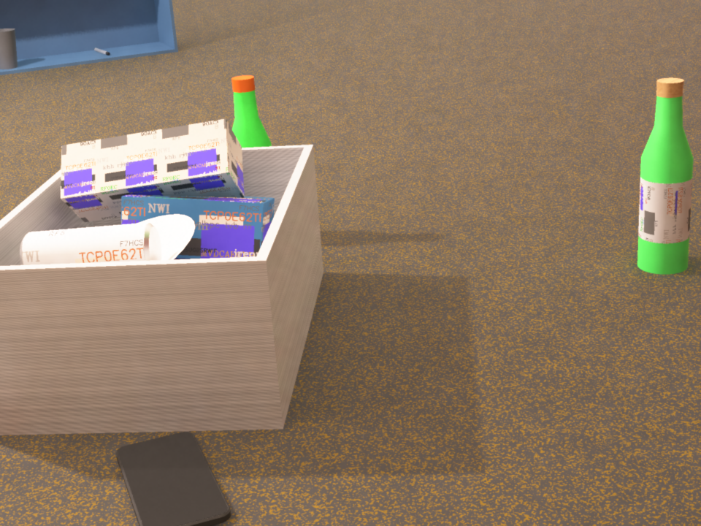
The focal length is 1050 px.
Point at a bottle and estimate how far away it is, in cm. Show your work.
Pixel: (666, 186)
Edges: (661, 273), (671, 78)
Size in the image = √((671 - 661)² + (273 - 78)²) = 195 px
Actual size ≈ 23.5 cm
Depth = focal length × actual size / size in the image = 1050 × 23.5 / 195 = 126.5 cm
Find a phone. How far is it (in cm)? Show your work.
Pixel: (171, 483)
Edges: (130, 498), (211, 471)
Size in the image = √((211 - 130)² + (498 - 471)²) = 85 px
Actual size ≈ 7.3 cm
Depth = focal length × actual size / size in the image = 1050 × 7.3 / 85 = 90.2 cm
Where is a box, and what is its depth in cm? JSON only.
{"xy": [212, 221], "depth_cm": 117.9}
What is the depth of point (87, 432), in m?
1.006
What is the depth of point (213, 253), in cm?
118.3
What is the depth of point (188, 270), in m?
0.938
